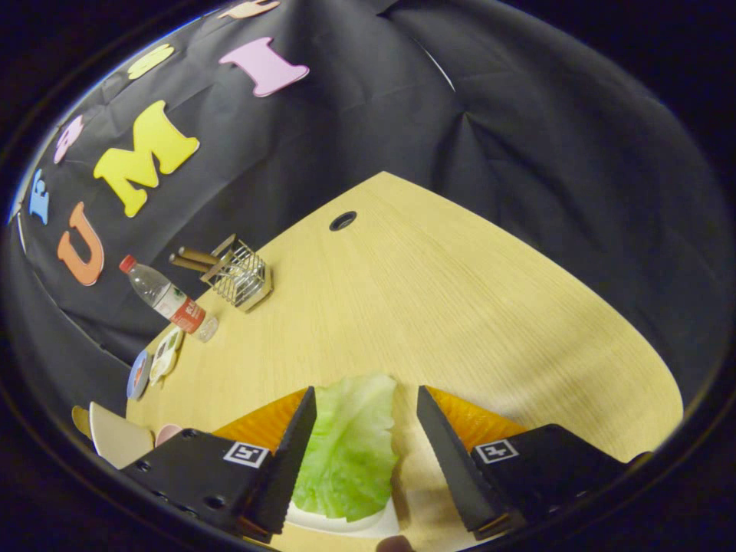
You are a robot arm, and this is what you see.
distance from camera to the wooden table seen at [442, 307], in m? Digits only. 0.196
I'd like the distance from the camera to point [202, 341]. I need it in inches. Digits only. 15.2
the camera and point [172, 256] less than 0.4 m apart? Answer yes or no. Yes.
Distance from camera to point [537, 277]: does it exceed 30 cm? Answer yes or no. No.
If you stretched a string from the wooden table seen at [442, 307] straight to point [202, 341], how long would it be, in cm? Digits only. 44.6
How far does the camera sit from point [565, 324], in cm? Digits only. 12.5
